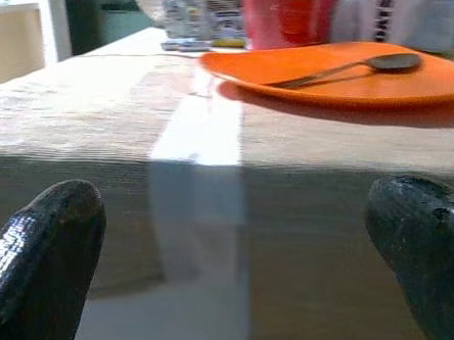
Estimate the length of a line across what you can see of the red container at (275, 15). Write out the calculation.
Real span ≈ 10.3 cm
Endpoints: (242, 15), (332, 15)
Span in pixels = 332 - 242 = 90 px
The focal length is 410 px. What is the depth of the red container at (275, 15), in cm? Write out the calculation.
Depth = focal length × real span / span in pixels = 410 × 10.3 / 90 = 46.9 cm
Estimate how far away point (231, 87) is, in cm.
33.0
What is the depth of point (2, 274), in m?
0.06
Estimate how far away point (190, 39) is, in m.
0.58
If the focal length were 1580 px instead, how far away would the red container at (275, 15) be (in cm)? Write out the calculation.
Depth = focal length × real span / span in pixels = 1580 × 10.3 / 90 = 180.8 cm
